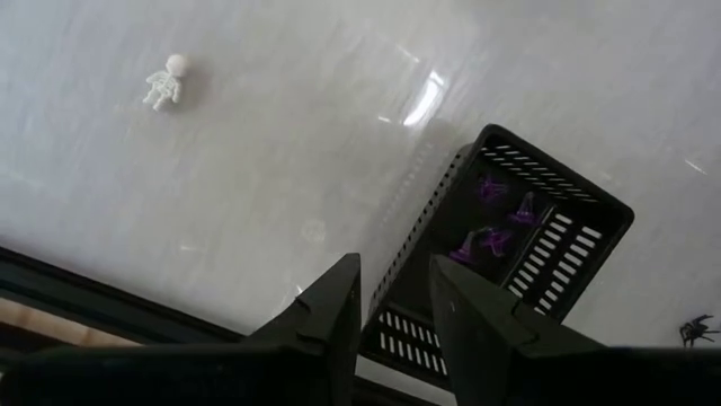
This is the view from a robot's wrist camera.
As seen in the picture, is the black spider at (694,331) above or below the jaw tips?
The black spider at (694,331) appears below the jaw tips in the picture.

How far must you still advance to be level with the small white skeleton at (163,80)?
About 130 mm along the axis.

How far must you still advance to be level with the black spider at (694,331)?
About 159 mm along the axis.

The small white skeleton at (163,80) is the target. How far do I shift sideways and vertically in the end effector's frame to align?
Move the gripper 129 mm left and 52 mm up.

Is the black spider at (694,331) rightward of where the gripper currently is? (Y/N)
Y.

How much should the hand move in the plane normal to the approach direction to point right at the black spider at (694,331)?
To line the gripper up with the black spider at (694,331) in its own frame, it should move 272 mm right and 150 mm down.

